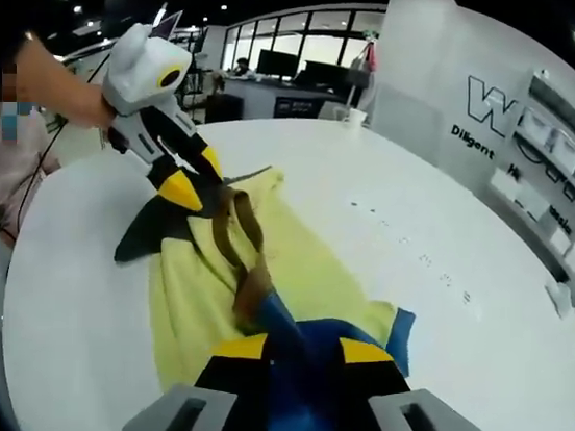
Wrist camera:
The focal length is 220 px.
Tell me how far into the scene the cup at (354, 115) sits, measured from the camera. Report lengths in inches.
29.4in
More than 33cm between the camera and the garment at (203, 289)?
no
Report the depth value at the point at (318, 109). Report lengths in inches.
83.8in
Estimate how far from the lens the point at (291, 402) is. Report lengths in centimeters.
10.1cm
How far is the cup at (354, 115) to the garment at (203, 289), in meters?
0.794m
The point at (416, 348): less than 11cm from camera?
no
